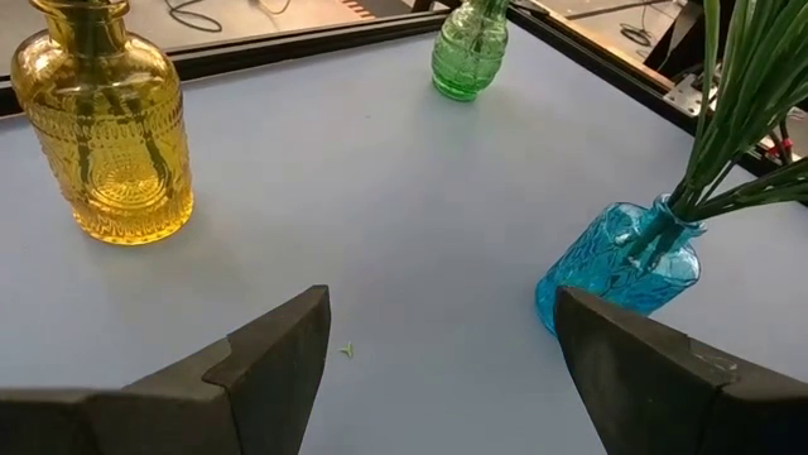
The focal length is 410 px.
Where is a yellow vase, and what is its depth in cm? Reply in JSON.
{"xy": [109, 127], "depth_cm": 18.6}
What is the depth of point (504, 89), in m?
0.502
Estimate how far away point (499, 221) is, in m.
0.339
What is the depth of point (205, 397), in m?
0.054
